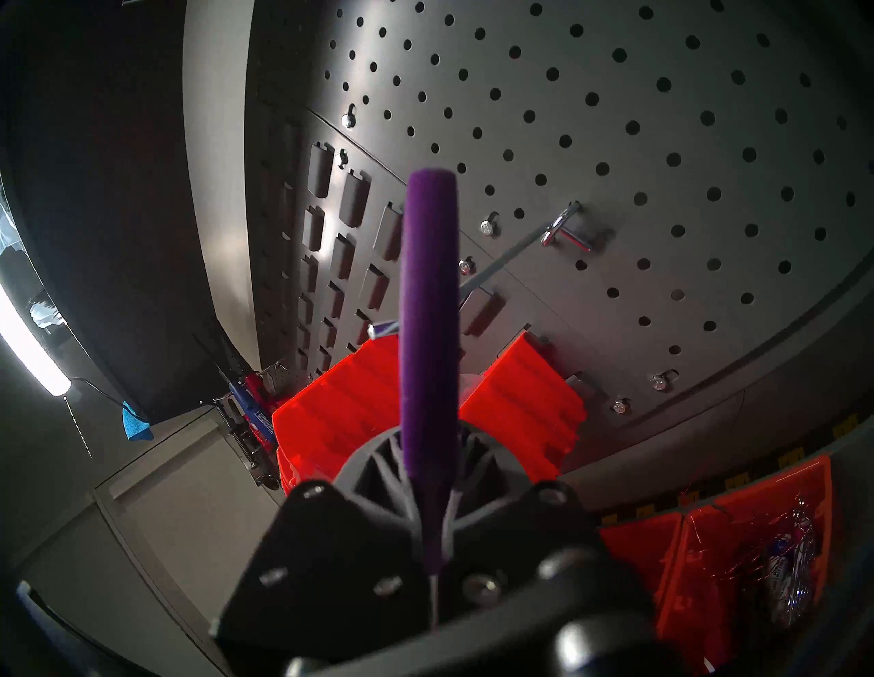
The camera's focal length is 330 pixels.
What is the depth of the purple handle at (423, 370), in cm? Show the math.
True size ~ 1.4 cm
Opposite edges: (399, 370), (458, 370)
Size in the image = 458 - 399 = 59 px
Distance from the camera = focal length * true size / size in the image = 330 * 1.4 / 59 = 7.8 cm
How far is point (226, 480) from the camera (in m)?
2.140
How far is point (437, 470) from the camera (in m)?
0.082
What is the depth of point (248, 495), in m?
2.145
